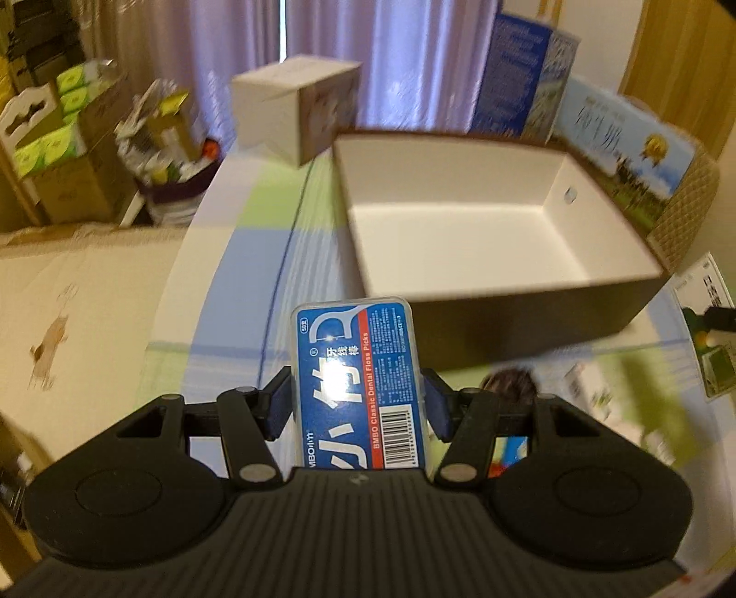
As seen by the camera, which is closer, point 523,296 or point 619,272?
point 523,296

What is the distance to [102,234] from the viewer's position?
0.778 m

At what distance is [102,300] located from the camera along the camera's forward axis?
645 mm

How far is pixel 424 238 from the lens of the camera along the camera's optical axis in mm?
424

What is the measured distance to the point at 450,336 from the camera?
0.838ft

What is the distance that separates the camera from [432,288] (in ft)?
1.226

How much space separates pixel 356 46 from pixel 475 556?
4.911 ft

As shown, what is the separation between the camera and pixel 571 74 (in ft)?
1.532

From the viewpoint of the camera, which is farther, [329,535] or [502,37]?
[502,37]

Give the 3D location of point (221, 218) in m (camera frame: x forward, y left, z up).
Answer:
(0.422, 0.182, 0.099)

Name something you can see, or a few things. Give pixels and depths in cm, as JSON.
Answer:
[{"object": "checked tablecloth", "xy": [239, 295], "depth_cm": 35.1}, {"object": "brown storage box", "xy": [519, 322], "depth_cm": 25.8}, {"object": "dark scrunchie", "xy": [510, 382], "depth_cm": 27.7}, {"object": "white carton", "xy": [295, 111], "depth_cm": 42.8}, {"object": "blue dental floss pick box", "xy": [357, 368], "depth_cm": 13.7}]

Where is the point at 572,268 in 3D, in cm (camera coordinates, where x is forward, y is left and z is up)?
(41.6, -30.0, 3.4)

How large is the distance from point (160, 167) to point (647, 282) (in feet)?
3.515

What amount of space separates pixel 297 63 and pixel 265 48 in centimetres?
88.0

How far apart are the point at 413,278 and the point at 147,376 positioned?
0.300m

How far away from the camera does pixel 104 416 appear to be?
0.482 m

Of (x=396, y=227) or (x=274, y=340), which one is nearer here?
(x=274, y=340)

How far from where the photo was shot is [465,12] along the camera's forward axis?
3.186 feet
